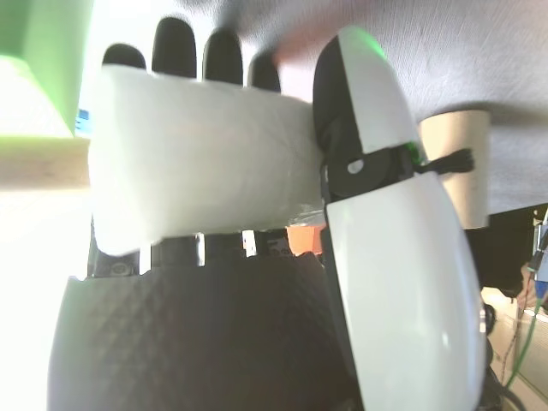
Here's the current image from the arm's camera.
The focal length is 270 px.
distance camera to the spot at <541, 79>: 12.1 cm
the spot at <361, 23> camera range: 10.4 cm
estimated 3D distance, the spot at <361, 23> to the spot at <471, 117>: 10.0 cm
